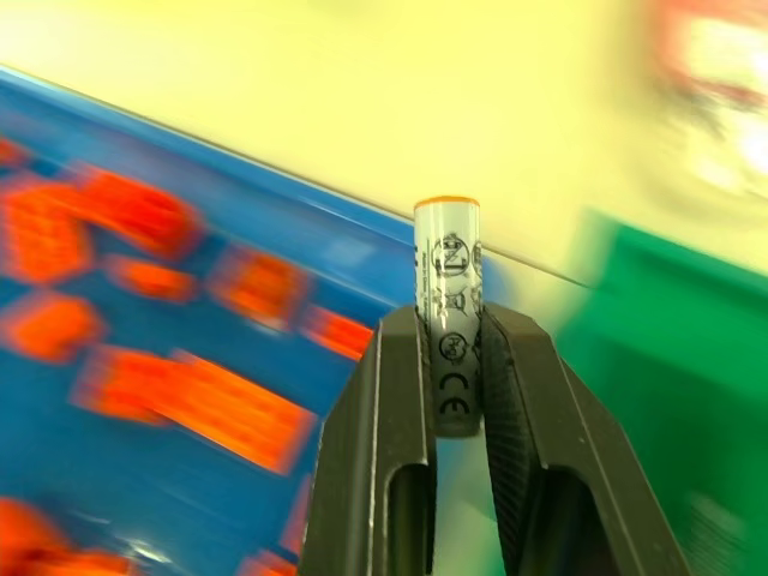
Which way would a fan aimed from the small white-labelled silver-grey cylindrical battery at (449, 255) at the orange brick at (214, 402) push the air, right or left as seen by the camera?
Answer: left
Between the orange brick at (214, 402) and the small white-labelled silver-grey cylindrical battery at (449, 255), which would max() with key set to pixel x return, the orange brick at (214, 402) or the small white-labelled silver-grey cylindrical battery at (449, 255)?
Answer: the small white-labelled silver-grey cylindrical battery
